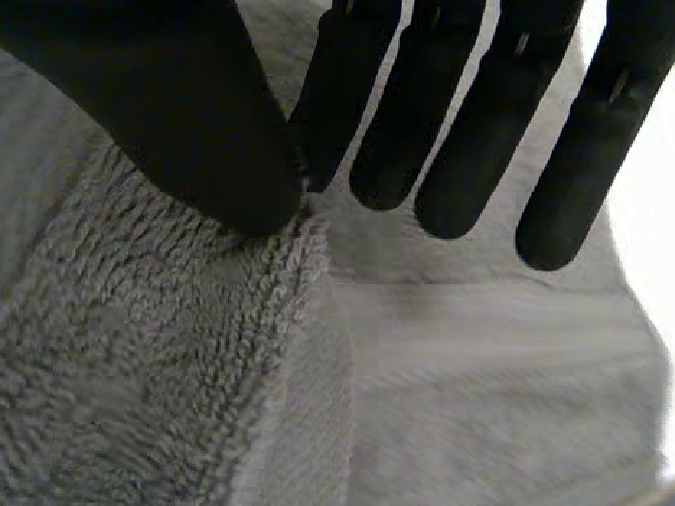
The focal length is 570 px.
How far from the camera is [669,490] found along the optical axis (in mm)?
277

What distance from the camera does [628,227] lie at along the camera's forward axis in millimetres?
330

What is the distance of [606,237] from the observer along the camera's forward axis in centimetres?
30.3

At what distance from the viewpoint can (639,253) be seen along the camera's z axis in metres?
0.33

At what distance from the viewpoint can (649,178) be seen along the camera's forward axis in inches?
14.93

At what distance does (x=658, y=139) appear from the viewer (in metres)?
0.41
